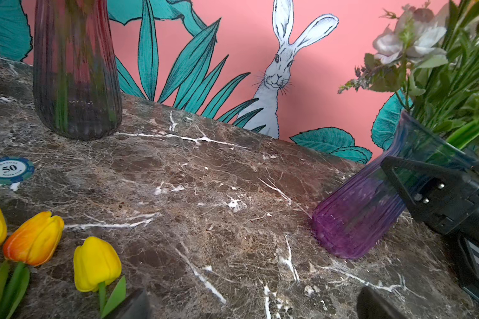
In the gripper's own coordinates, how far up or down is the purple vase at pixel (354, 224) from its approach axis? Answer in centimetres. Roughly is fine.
down: 11
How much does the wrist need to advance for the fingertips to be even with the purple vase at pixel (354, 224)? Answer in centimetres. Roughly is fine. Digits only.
19
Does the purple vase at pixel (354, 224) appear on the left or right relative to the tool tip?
right
